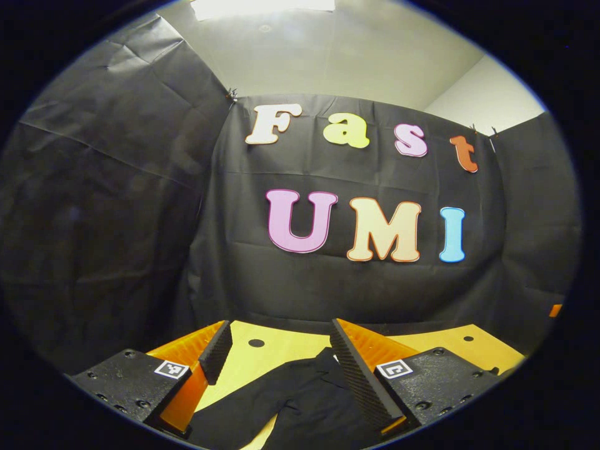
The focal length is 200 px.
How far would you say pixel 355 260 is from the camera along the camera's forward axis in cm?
76.7

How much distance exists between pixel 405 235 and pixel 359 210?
0.235 meters

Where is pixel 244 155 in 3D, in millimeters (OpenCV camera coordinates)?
(-269, -387, 889)

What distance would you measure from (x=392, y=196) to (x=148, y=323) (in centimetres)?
110.6

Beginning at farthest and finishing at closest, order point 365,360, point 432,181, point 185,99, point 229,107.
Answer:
point 229,107 → point 432,181 → point 185,99 → point 365,360

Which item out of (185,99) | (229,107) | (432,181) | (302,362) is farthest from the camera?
(229,107)

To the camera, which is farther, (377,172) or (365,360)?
(377,172)

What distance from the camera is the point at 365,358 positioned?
3.11 inches

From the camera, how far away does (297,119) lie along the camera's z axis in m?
0.873

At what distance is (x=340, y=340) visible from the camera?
104mm

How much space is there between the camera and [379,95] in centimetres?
85.2

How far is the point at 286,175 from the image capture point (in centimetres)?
85.5

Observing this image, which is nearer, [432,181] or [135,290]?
[135,290]

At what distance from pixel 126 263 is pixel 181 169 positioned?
1.513 feet

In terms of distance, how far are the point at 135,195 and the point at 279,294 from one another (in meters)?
0.691

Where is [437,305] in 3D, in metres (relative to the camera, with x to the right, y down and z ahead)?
(0.660, 0.425, 0.697)

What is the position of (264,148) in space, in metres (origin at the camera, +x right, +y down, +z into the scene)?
(-0.164, -0.421, 0.879)

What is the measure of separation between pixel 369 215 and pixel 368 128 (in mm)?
488

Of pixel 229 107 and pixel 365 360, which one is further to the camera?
pixel 229 107

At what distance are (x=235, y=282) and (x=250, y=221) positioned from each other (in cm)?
32.2

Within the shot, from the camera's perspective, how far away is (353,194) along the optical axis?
80.4cm

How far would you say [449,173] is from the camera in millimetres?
734

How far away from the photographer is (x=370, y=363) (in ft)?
0.241
